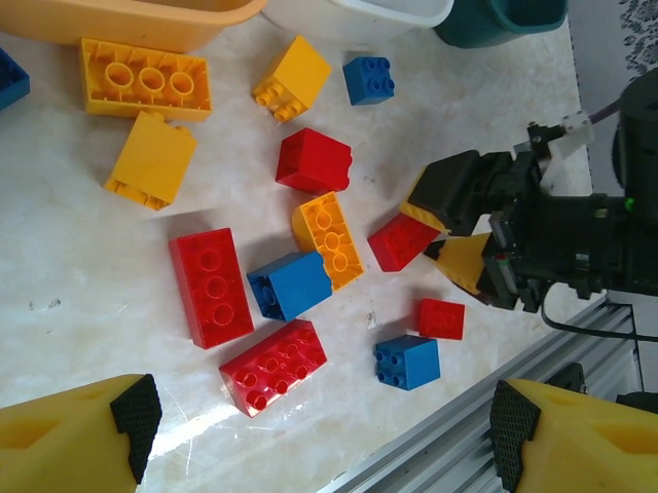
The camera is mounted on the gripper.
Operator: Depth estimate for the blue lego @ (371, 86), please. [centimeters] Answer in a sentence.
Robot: From the viewpoint of this photo, the blue lego @ (371, 86) is 30.7 cm away.
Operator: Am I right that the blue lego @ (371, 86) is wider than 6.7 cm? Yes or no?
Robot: No
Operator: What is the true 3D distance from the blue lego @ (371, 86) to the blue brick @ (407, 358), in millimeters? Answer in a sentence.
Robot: In the real scene, the blue lego @ (371, 86) and the blue brick @ (407, 358) are separated by 208 mm, point to point.
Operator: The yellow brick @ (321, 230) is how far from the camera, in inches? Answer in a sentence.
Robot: The yellow brick @ (321, 230) has a depth from the camera of 11.0 in.
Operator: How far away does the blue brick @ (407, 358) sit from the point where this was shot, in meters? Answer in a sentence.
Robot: The camera sees the blue brick @ (407, 358) at a depth of 0.302 m.
